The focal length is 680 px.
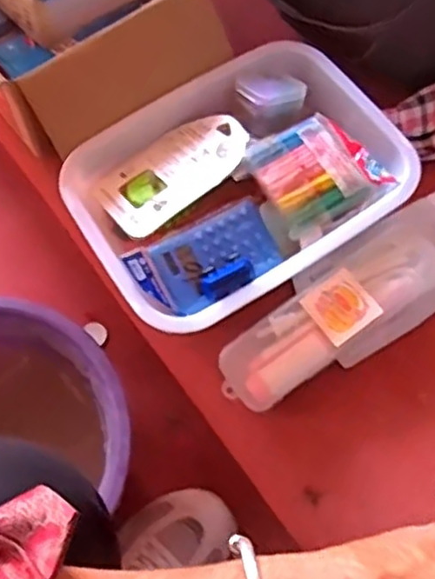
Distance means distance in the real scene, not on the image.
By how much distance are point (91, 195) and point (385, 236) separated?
275 mm

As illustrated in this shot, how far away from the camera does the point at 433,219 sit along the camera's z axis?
65.6 cm

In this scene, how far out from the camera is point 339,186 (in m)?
0.605

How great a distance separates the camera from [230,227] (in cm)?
60.2

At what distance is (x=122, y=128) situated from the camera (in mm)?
649

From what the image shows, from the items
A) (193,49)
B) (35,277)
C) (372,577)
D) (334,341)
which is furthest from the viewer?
(35,277)

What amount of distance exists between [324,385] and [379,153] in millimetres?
219

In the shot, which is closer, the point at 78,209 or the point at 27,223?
the point at 78,209

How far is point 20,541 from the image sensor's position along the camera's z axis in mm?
274

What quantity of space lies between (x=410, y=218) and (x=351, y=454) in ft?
0.731

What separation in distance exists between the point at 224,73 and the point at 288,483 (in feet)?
1.273

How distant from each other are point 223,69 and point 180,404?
1.198ft

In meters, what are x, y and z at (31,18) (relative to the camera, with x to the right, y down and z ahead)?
(-0.179, -0.261, 0.631)

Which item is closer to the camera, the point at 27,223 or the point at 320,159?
the point at 320,159

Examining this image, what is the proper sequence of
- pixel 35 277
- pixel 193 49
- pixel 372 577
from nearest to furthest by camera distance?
1. pixel 372 577
2. pixel 193 49
3. pixel 35 277

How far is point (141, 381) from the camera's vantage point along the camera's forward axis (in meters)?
0.795

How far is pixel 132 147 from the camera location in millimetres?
659

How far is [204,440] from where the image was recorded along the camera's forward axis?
74.9 cm

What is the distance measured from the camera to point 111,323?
80.0 centimetres

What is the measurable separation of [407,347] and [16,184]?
1.887 feet

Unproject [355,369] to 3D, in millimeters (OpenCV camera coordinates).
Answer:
(121, 70, 621)

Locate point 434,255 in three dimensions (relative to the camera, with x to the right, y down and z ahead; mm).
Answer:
(187, -31, 607)

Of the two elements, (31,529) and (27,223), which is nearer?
(31,529)
